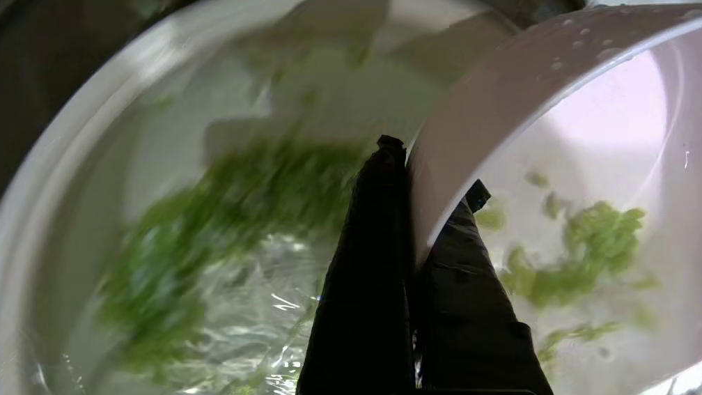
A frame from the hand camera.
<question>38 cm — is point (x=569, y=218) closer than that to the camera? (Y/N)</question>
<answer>Y</answer>
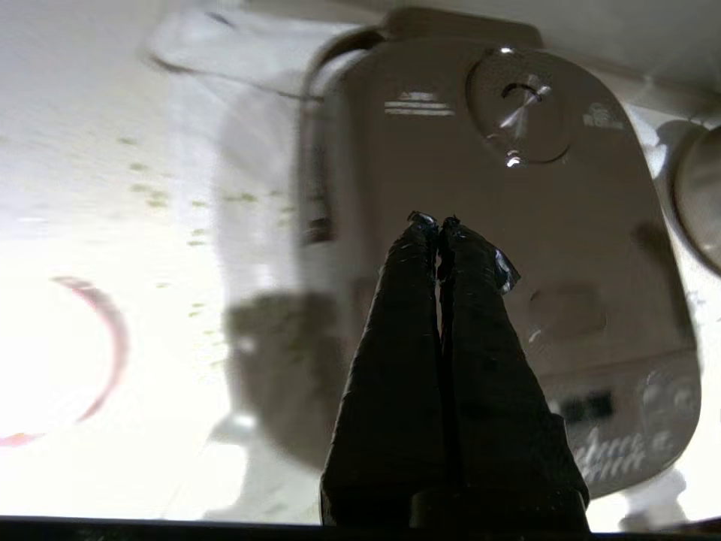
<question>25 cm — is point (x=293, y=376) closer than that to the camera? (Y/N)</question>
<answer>N</answer>
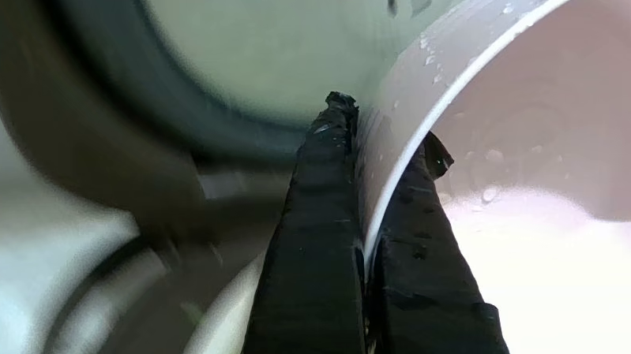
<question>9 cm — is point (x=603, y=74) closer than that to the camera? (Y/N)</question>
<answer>N</answer>
